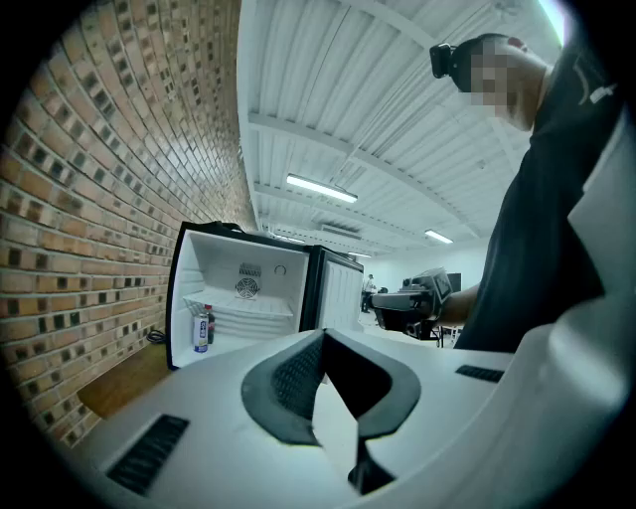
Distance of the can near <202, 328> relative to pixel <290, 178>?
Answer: 2.08 m
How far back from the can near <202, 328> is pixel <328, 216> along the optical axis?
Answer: 3.36 m
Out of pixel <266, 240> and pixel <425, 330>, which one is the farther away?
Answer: pixel <266, 240>
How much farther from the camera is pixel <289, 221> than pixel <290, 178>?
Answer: 2.02 m
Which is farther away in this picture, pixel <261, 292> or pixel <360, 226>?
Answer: pixel <360, 226>
